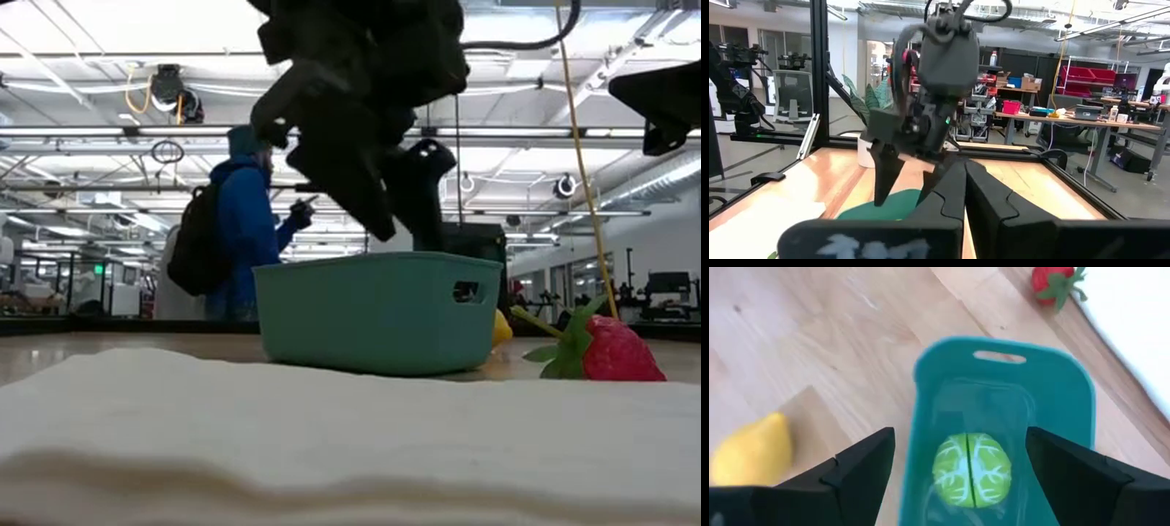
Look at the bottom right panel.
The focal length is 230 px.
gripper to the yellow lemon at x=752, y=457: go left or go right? left
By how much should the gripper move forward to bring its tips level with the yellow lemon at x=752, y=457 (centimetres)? about 2.7cm
